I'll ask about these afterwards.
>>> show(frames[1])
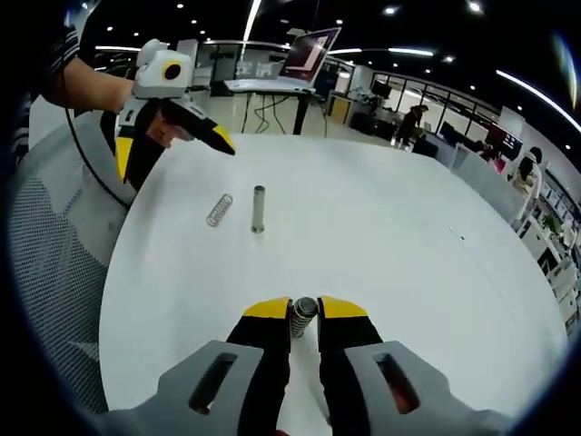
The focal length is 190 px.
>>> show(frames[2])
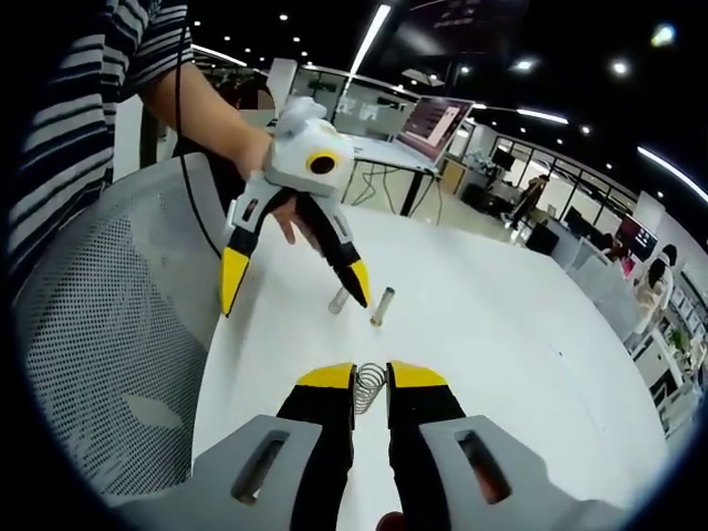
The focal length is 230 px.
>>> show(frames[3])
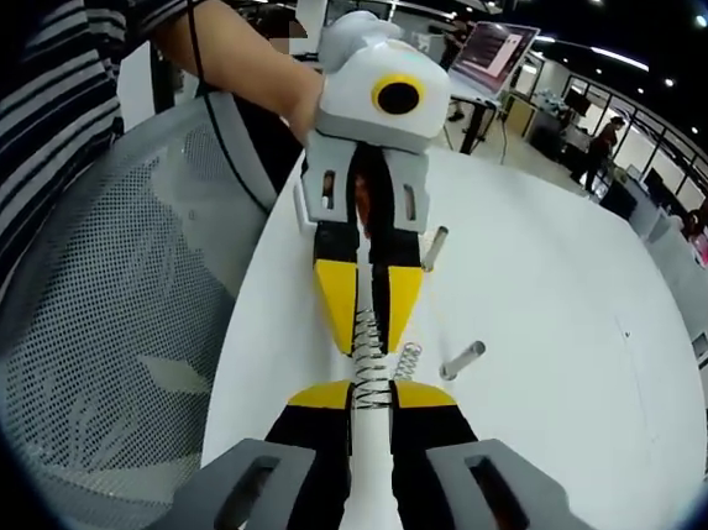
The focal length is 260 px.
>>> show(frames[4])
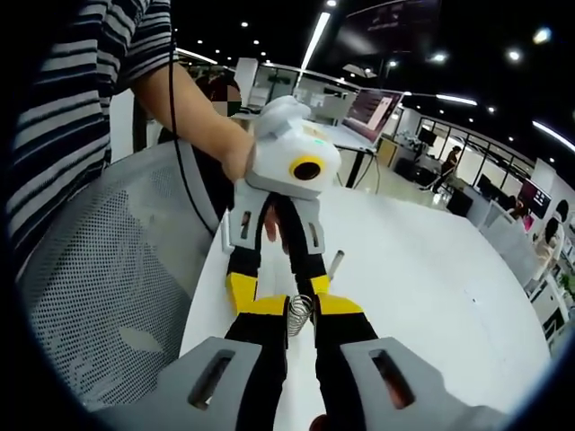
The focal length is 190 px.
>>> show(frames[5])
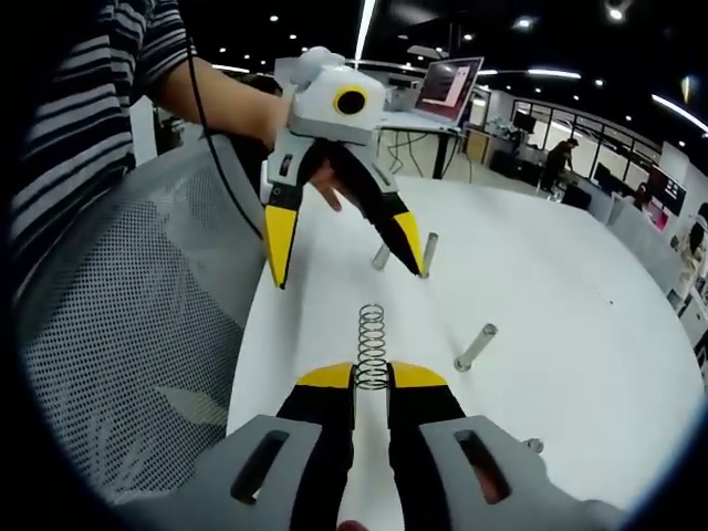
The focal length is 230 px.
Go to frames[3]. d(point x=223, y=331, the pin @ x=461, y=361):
22.9 centimeters
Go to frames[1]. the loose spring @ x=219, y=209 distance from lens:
23.9 centimeters
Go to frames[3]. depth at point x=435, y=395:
8.7 centimeters
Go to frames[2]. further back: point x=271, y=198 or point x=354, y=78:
point x=354, y=78
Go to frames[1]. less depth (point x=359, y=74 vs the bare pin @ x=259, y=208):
the bare pin @ x=259, y=208
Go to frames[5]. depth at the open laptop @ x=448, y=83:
54.5 centimeters
